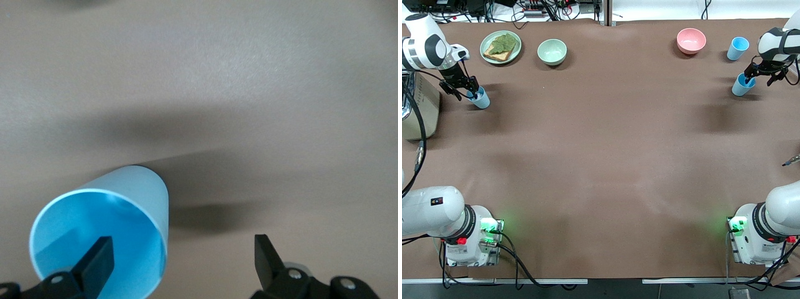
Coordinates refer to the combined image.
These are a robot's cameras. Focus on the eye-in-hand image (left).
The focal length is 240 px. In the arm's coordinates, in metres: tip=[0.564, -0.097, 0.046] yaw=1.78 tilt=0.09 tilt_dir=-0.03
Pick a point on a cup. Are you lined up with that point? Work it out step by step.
Cup: pixel (149, 187)
Where the gripper would land: (188, 206)
Offset right in the picture ~ -0.025 m
Offset up in the picture ~ 0.034 m
Picture right, in the arm's axes = (cos(yaw), sin(yaw)) = (cos(1.78), sin(1.78)) = (-0.208, 0.978)
Picture up, in the arm's axes = (-sin(yaw), cos(yaw)) = (-0.978, -0.208)
Move = offset right * picture right + offset up * picture up = -0.025 * (-0.208, 0.978) + 0.034 * (-0.978, -0.208) = (-0.028, -0.032) m
New position = tip + move = (0.564, -0.097) + (-0.028, -0.032) = (0.536, -0.129) m
Length of the move = sqrt((-0.028)**2 + (-0.032)**2) = 0.043 m
Lined up (within 0.02 m)? 0.043 >= 0.02, so no
